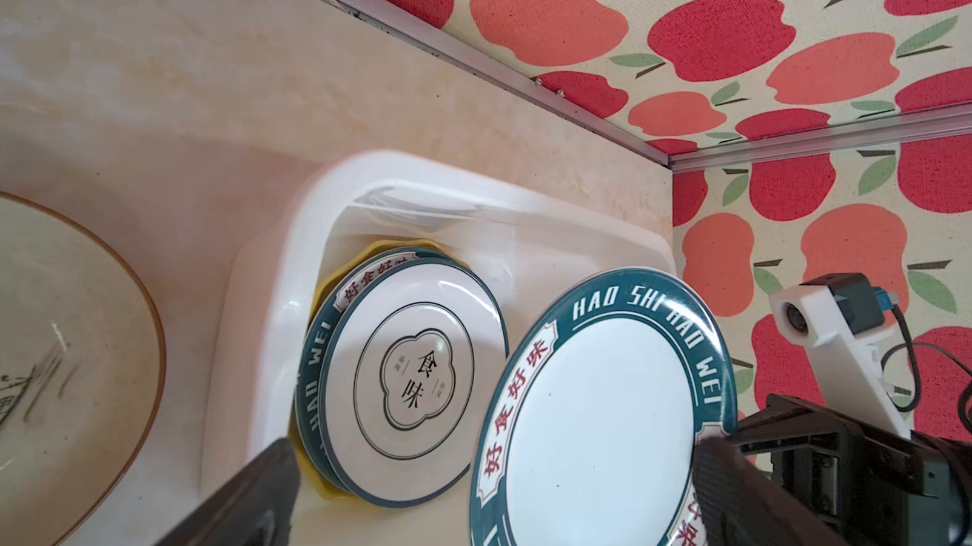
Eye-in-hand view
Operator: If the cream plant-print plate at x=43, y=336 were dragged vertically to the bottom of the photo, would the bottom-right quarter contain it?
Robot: No.
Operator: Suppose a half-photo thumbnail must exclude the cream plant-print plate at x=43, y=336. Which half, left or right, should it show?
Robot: Right.
